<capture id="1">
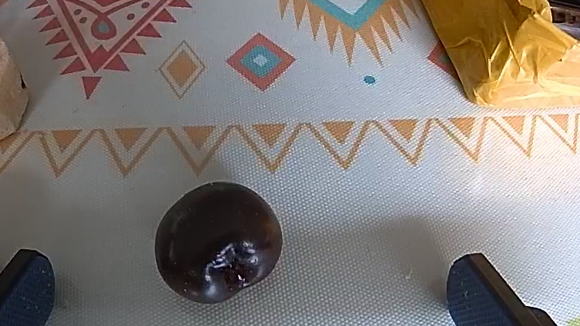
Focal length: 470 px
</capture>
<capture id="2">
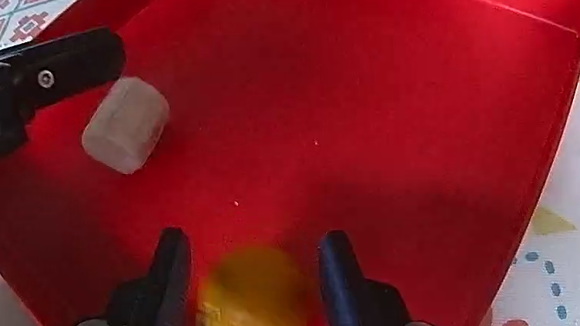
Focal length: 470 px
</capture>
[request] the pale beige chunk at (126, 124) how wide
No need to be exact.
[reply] 0.03 m.
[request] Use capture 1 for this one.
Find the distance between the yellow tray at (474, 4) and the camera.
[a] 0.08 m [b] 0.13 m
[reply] [b] 0.13 m
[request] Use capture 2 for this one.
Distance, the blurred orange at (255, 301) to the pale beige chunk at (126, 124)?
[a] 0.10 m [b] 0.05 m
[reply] [a] 0.10 m
